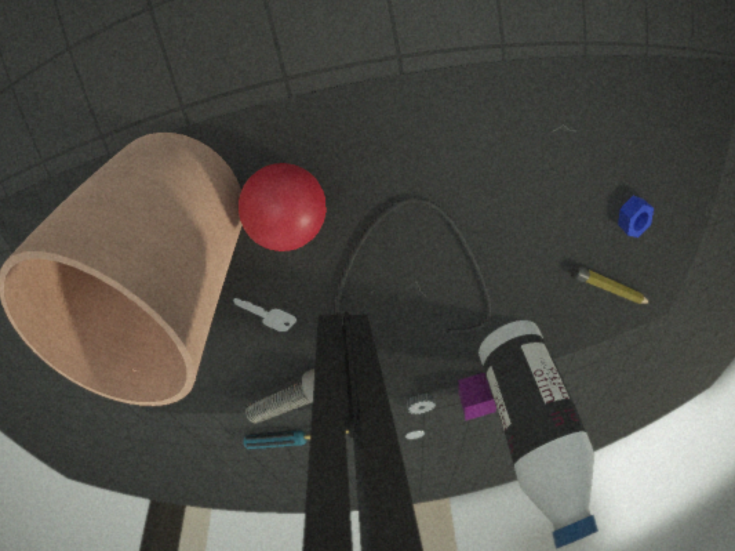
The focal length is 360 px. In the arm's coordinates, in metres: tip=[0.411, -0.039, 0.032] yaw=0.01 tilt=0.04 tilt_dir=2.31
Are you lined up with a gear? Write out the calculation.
Gear: at (421, 403)
Spot straight below the gripper: (334, 198)
Offset right in the image ≈ 0.089 m
Offset up in the image ≈ -0.212 m
Image right, in the arm's axes = (cos(yaw), sin(yaw)) = (cos(0.01), sin(0.01)) = (1.000, 0.010)
Image up, in the arm's axes = (-sin(yaw), cos(yaw)) = (-0.010, 1.000)
Move = offset right * image right + offset up * image up = 0.089 * (1.000, 0.010) + (-0.212) * (-0.010, 1.000) = (0.091, -0.211) m
New position = tip + move = (0.411, -0.039) + (0.091, -0.211) = (0.502, -0.250) m
Distance to move = sqrt(0.091^2 + (-0.211)^2) = 0.230 m
Lined up (within 0.02 m)? 0.230 >= 0.02, so no
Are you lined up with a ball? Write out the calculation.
Ball: at (282, 207)
Spot straight below the gripper: (334, 198)
Offset right in the image ≈ -0.024 m
Offset up in the image ≈ 0.017 m, ignoring height (the point only appears below the landing spot because of the viewpoint)
Image right, in the arm's axes = (cos(yaw), sin(yaw)) = (cos(0.01), sin(0.01)) = (1.000, 0.010)
Image up, in the arm's axes = (-sin(yaw), cos(yaw)) = (-0.010, 1.000)
Move = offset right * image right + offset up * image up = -0.024 * (1.000, 0.010) + 0.017 * (-0.010, 1.000) = (-0.024, 0.017) m
New position = tip + move = (0.411, -0.039) + (-0.024, 0.017) = (0.387, -0.022) m
Distance to move = sqrt((-0.024)^2 + 0.017^2) = 0.029 m
Lined up (within 0.02 m)? 0.029 >= 0.02, so no
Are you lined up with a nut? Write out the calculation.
Nut: at (632, 211)
Spot straight below the gripper: (334, 198)
Offset right in the image ≈ 0.212 m
Offset up in the image ≈ 0.002 m
Image right, in the arm's axes = (cos(yaw), sin(yaw)) = (cos(0.01), sin(0.01)) = (1.000, 0.010)
Image up, in the arm's axes = (-sin(yaw), cos(yaw)) = (-0.010, 1.000)
Move = offset right * image right + offset up * image up = 0.212 * (1.000, 0.010) + 0.002 * (-0.010, 1.000) = (0.212, 0.004) m
New position = tip + move = (0.411, -0.039) + (0.212, 0.004) = (0.623, -0.035) m
Distance to move = sqrt(0.212^2 + 0.004^2) = 0.212 m
Lined up (within 0.02 m)? 0.212 >= 0.02, so no
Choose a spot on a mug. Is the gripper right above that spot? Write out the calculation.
Mug: at (145, 252)
Spot straight below the gripper: (334, 198)
Offset right in the image ≈ -0.064 m
Offset up in the image ≈ 0.030 m, ignoring height (the point only appears below the landing spot because of the viewpoint)
Image right, in the arm's axes = (cos(yaw), sin(yaw)) = (cos(0.01), sin(0.01)) = (1.000, 0.010)
Image up, in the arm's axes = (-sin(yaw), cos(yaw)) = (-0.010, 1.000)
Move = offset right * image right + offset up * image up = -0.064 * (1.000, 0.010) + 0.030 * (-0.010, 1.000) = (-0.064, 0.029) m
New position = tip + move = (0.411, -0.039) + (-0.064, 0.029) = (0.347, -0.010) m
Distance to move = sqrt((-0.064)^2 + 0.029^2) = 0.070 m
Lined up (within 0.02 m)? 0.070 >= 0.02, so no
